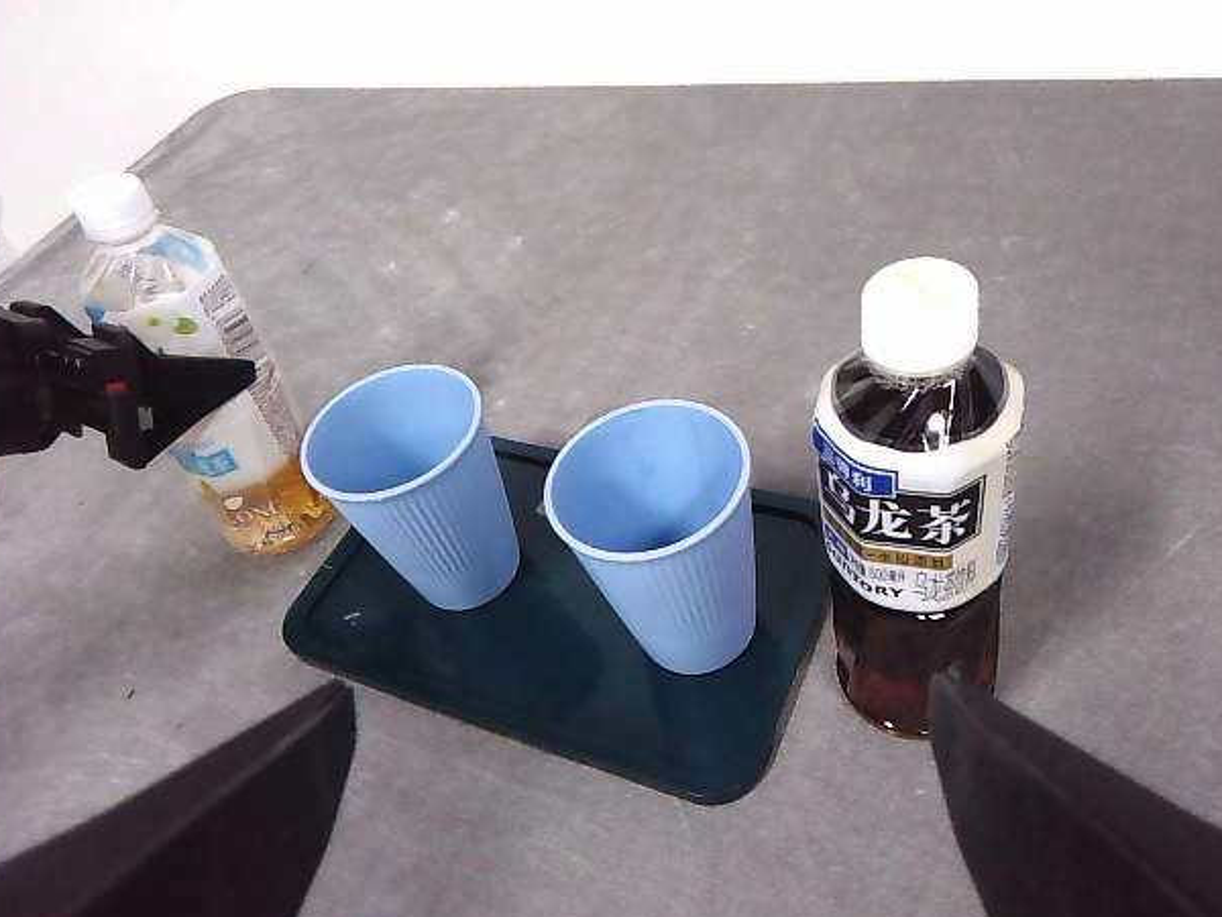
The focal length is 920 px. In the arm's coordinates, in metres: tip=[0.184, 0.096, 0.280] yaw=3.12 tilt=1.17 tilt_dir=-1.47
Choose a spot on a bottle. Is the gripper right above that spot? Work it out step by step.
Bottle: at (921, 412)
Where the gripper would land: below the picture
Error right in the picture ~ 0.058 m
Error up in the picture ~ 0.130 m
Picture right, in the arm's axes = (cos(yaw), sin(yaw)) = (cos(3.12), sin(3.12)) = (-1.000, 0.022)
Picture up, in the arm's axes = (-sin(yaw), cos(yaw)) = (-0.022, -1.000)
Move = error right * picture right + error up * picture up = 0.058 * (-1.000, 0.022) + 0.130 * (-0.022, -1.000) = (-0.061, -0.129) m
New position = tip + move = (0.184, 0.096) + (-0.061, -0.129) = (0.123, -0.033) m
Length of the move = sqrt((-0.061)**2 + (-0.129)**2) = 0.143 m
Lined up (within 0.02 m)? 0.143 >= 0.02, so no
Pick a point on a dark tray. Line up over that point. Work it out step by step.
Dark tray: at (540, 667)
Where the gripper would land: below the picture
Error right in the picture ~ -0.114 m
Error up in the picture ~ 0.180 m
Picture right, in the arm's axes = (cos(yaw), sin(yaw)) = (cos(3.12), sin(3.12)) = (-1.000, 0.022)
Picture up, in the arm's axes = (-sin(yaw), cos(yaw)) = (-0.022, -1.000)
Move = error right * picture right + error up * picture up = -0.114 * (-1.000, 0.022) + 0.180 * (-0.022, -1.000) = (0.110, -0.183) m
New position = tip + move = (0.184, 0.096) + (0.110, -0.183) = (0.294, -0.087) m
Length of the move = sqrt(0.110**2 + (-0.183)**2) = 0.214 m
Already lined up (within 0.02 m)? 0.214 >= 0.02, so no
